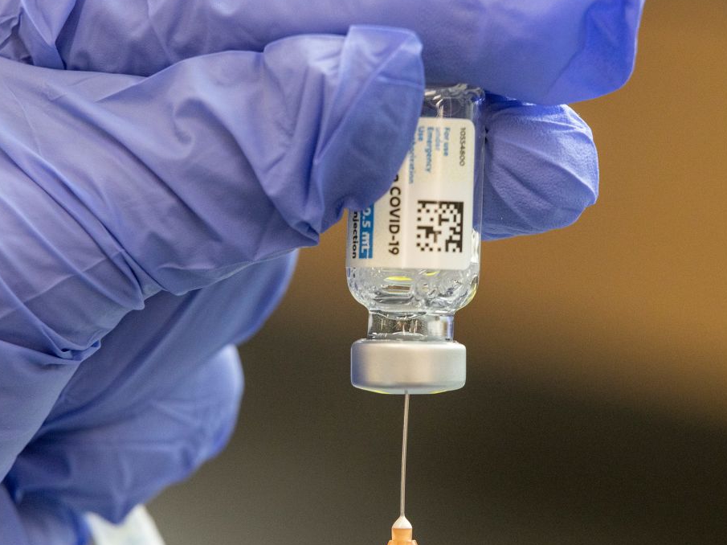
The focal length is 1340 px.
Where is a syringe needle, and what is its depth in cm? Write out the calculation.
Position in the image: (404, 452)
Endpoints: (402, 515), (407, 393)
Size in the image = √((407 - 402)² + (515 - 393)²) = 122 px
Real size ≈ 1.5 cm
Depth = focal length · real size / size in the image = 1340 · 1.5 / 122 = 16.5 cm
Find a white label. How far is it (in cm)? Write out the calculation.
Position in the image: (422, 204)
Endpoints: (386, 266), (471, 120)
Size in the image = √((471 - 386)² + (266 - 120)²) = 169 px
Real size ≈ 1.9 cm
Depth = focal length · real size / size in the image = 1340 · 1.9 / 169 = 15.1 cm
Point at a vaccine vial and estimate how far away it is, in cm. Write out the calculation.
Position in the image: (420, 251)
Endpoints: (393, 390), (457, 84)
Size in the image = √((457 - 393)² + (390 - 84)²) = 313 px
Real size ≈ 3.6 cm
Depth = focal length · real size / size in the image = 1340 · 3.6 / 313 = 15.4 cm
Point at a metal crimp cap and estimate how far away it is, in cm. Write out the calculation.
Position in the image: (407, 365)
Endpoints: (350, 364), (464, 366)
Size in the image = √((464 - 350)² + (366 - 364)²) = 114 px
Real size ≈ 1.3 cm
Depth = focal length · real size / size in the image = 1340 · 1.3 / 114 = 15.3 cm
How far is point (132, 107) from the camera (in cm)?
15.4
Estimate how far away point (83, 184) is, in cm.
15.2
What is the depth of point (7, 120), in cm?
15.5
